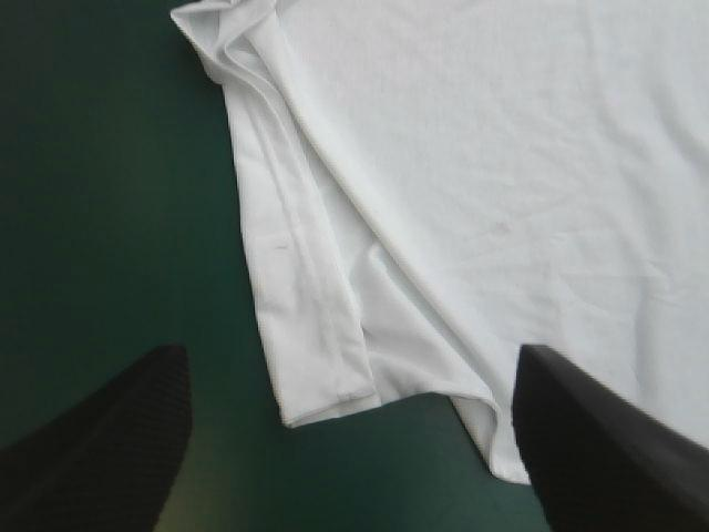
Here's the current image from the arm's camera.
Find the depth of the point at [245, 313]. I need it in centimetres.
I'd estimate 36.6 centimeters.
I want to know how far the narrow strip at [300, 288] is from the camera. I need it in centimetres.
About 36.4 centimeters from the camera.
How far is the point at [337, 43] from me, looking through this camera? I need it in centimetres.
It's about 42.3 centimeters away.
